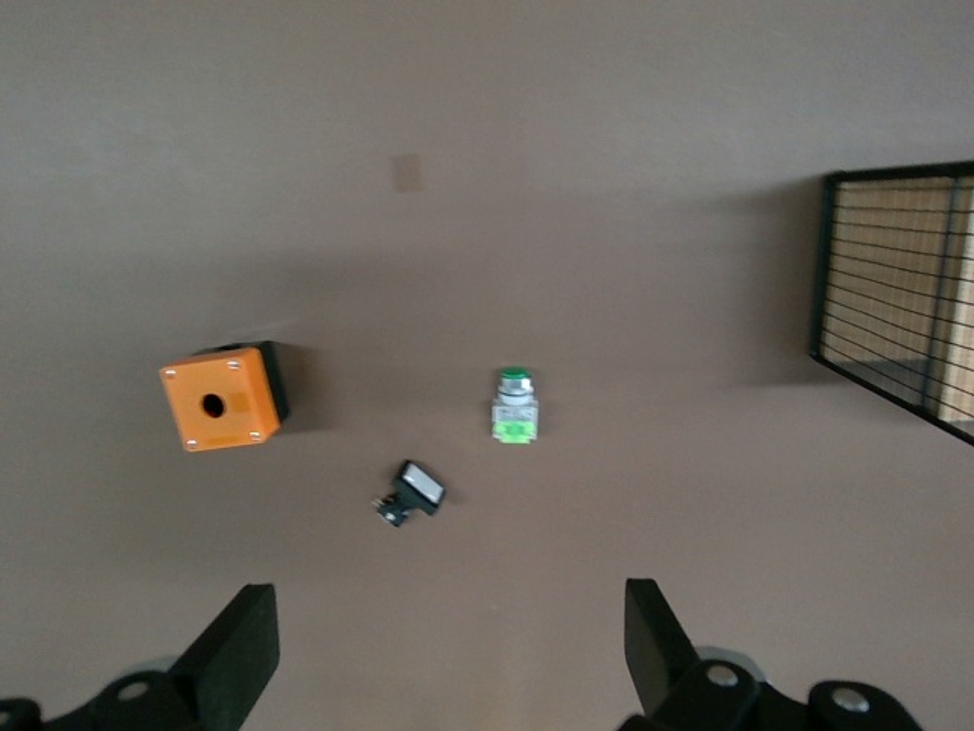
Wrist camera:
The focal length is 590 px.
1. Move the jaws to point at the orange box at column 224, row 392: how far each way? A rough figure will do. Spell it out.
Twenty-one centimetres left / two centimetres up
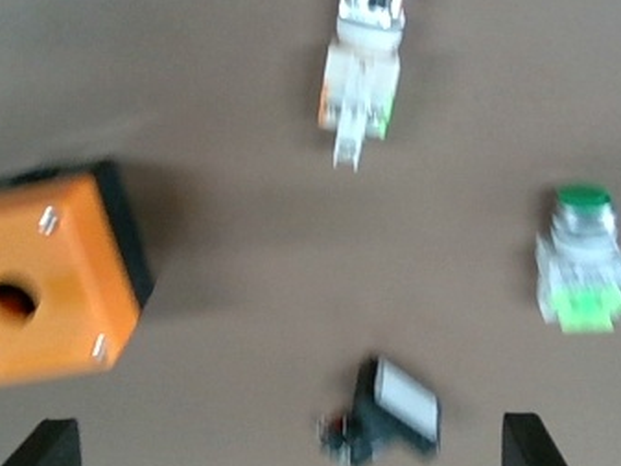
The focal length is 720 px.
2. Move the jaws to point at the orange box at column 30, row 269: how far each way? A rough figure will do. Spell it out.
Twelve centimetres left / zero centimetres up
